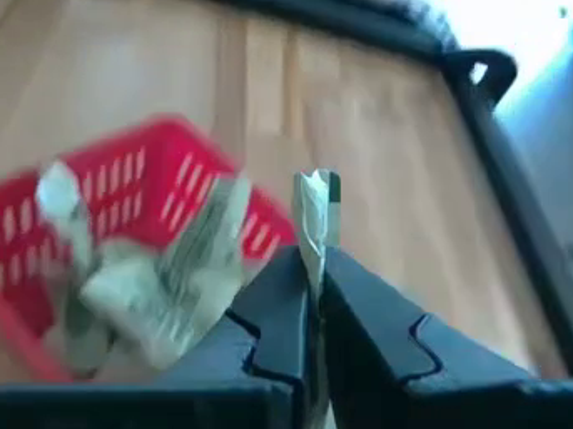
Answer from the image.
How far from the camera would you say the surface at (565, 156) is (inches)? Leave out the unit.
90.4
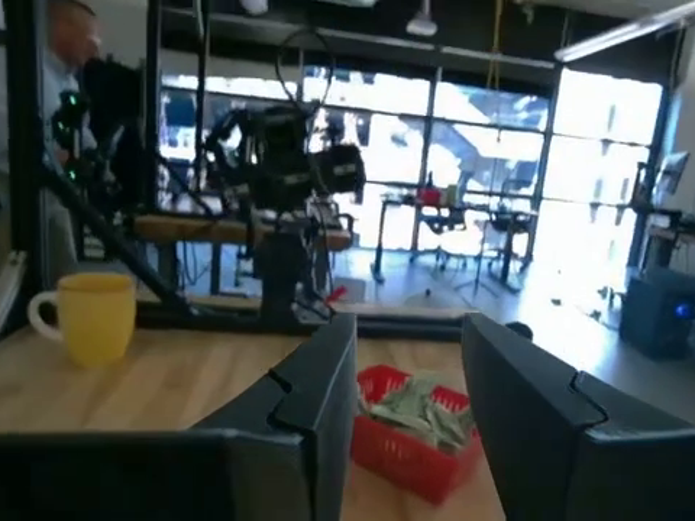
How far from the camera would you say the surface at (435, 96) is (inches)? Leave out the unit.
177.7
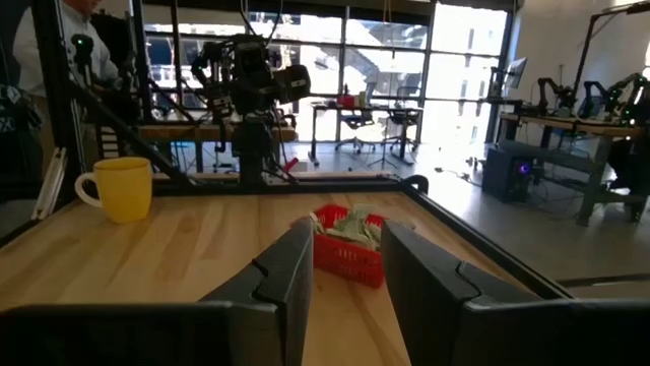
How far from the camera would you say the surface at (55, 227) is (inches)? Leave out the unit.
21.7
